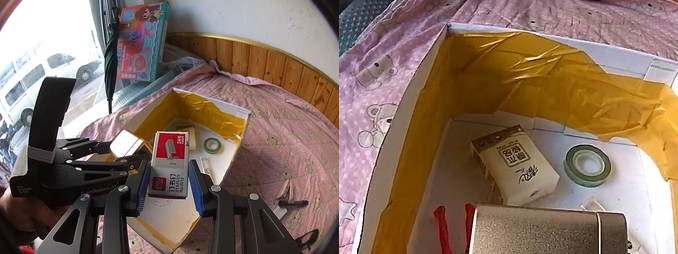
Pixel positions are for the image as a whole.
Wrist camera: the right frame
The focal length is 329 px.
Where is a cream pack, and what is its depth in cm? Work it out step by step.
Location: (515, 169)
Opposite edges: (486, 177), (543, 155)
Span in pixels = sqrt((543 - 486)^2 + (177 - 155)^2) = 61 px
Actual span ≈ 5.7 cm
Depth = focal length * actual span / span in pixels = 329 * 5.7 / 61 = 30.7 cm
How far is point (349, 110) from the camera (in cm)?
31.4
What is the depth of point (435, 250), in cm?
25.9
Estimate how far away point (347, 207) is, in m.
0.27
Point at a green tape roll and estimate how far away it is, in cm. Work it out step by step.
Location: (587, 164)
Opposite edges: (565, 155), (608, 176)
Span in pixels = sqrt((608 - 565)^2 + (176 - 155)^2) = 48 px
Actual span ≈ 4.9 cm
Depth = focal length * actual span / span in pixels = 329 * 4.9 / 48 = 33.6 cm
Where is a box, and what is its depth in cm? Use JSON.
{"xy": [408, 113], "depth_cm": 21.1}
